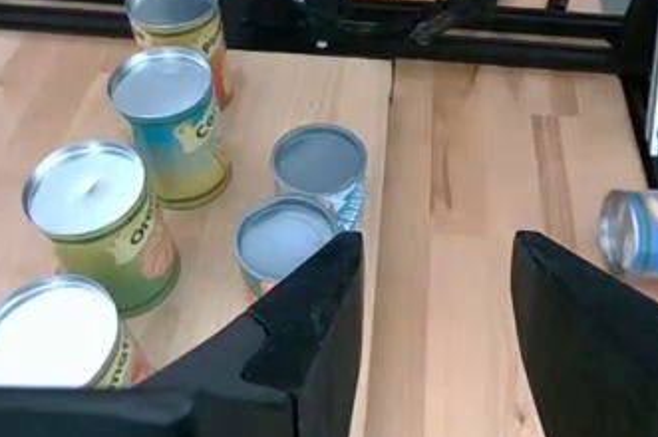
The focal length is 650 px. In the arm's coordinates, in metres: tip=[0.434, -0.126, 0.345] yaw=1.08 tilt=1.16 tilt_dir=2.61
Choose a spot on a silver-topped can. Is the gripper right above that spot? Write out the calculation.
Silver-topped can: at (160, 84)
Going straight down, the gripper lands: below the image
Gap right in the image: about -0.139 m
Gap up in the image: about 0.266 m
Image right, in the arm's axes = (cos(yaw), sin(yaw)) = (cos(1.08), sin(1.08)) = (0.471, 0.882)
Image up, in the arm's axes = (-sin(yaw), cos(yaw)) = (-0.882, 0.471)
Move = gap right * image right + gap up * image up = -0.139 * (0.471, 0.882) + 0.266 * (-0.882, 0.471) = (-0.300, 0.003) m
Target = tip + move = (0.434, -0.126) + (-0.300, 0.003) = (0.134, -0.123) m
Distance to move = sqrt((-0.300)^2 + 0.003^2) = 0.300 m
Lined up (within 0.02 m)? 0.300 >= 0.02, so no
